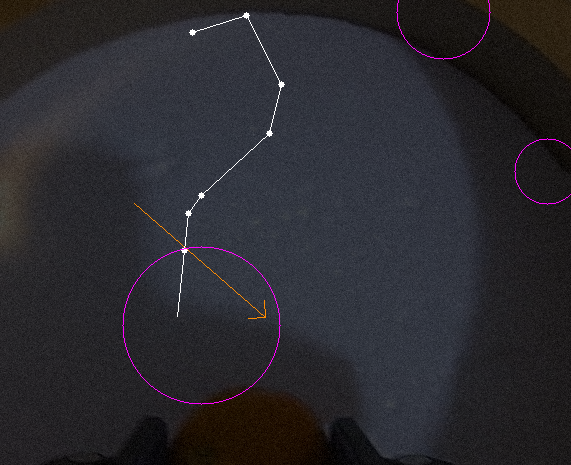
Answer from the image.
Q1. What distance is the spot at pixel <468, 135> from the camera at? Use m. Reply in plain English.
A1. I'd estimate 0.22 m.

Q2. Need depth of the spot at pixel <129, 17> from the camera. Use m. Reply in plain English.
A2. Roughly 0.28 m.

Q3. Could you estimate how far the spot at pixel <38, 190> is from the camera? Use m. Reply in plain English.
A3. It's 0.25 m away.

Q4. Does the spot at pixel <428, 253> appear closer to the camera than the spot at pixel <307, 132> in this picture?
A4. yes

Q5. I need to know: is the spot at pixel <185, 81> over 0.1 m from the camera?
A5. yes

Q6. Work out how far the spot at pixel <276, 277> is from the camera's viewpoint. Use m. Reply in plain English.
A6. Around 0.21 m.

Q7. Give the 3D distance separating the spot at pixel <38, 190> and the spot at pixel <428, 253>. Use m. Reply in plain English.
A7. About 0.17 m.

